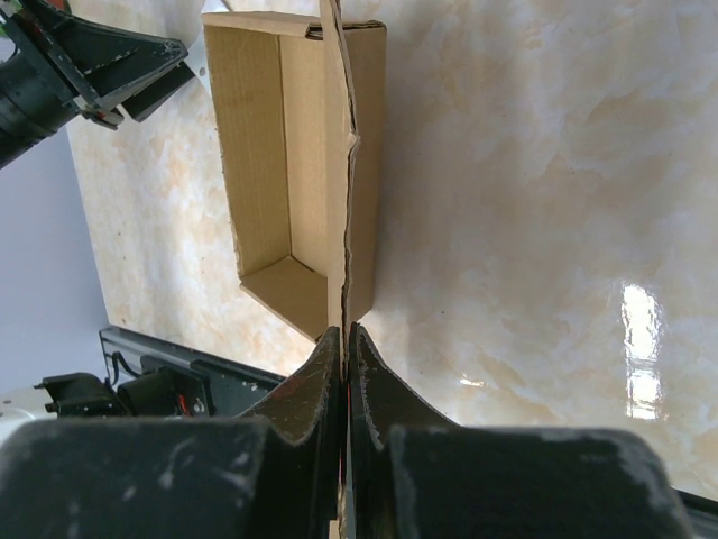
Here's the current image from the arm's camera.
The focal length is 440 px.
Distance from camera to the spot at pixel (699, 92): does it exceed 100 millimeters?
yes

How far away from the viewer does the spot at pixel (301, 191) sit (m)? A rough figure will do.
approx. 0.32 meters

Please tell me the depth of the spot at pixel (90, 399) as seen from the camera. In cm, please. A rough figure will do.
approx. 49 centimeters

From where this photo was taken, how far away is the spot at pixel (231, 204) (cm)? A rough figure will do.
approx. 30 centimeters

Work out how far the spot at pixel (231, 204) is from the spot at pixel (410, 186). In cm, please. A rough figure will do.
approx. 12 centimeters

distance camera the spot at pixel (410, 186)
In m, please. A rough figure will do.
approx. 0.27 meters

